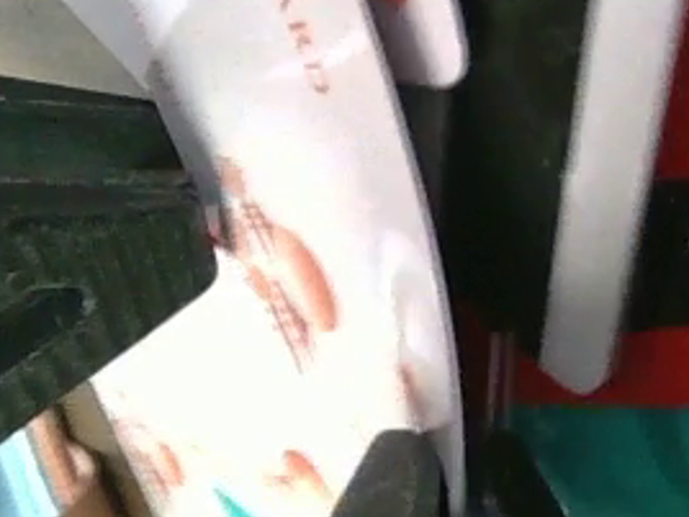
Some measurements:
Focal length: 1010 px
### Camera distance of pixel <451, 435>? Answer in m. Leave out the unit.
0.090

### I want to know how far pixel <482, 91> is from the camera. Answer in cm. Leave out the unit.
7.3

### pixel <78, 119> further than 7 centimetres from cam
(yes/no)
Yes.

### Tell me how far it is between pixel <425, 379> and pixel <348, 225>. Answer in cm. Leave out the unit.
1.6

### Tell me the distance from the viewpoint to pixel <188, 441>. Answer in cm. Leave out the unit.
17.2

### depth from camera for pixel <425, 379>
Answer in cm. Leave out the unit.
9.3

